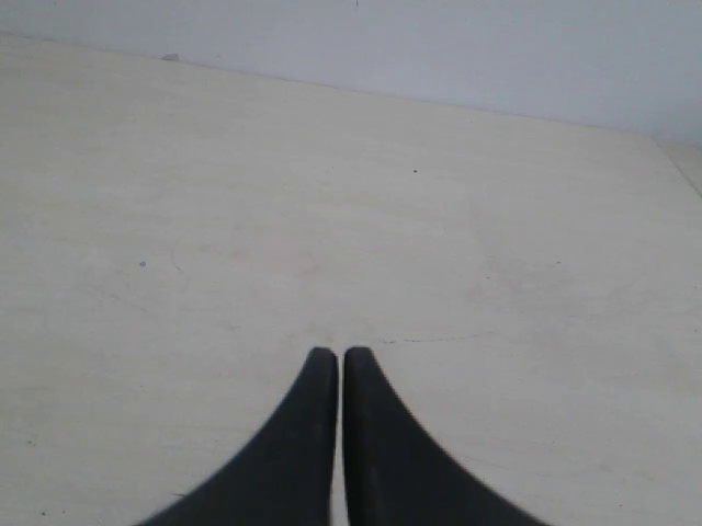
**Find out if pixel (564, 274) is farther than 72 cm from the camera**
No

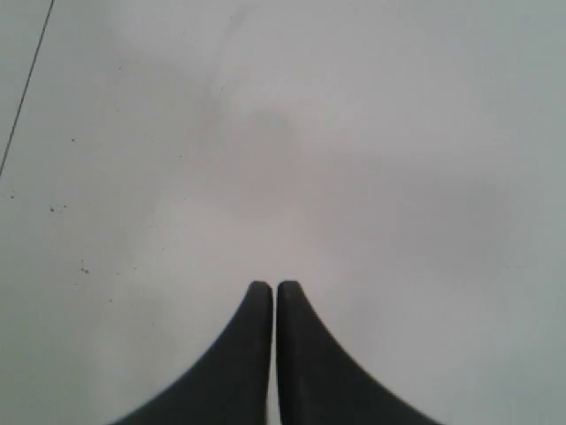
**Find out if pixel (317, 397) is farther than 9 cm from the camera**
No

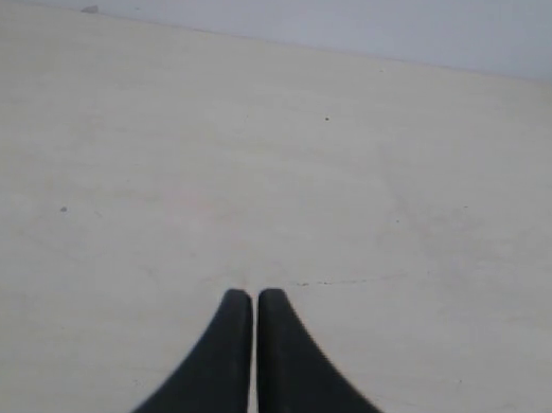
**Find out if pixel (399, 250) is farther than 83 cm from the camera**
No

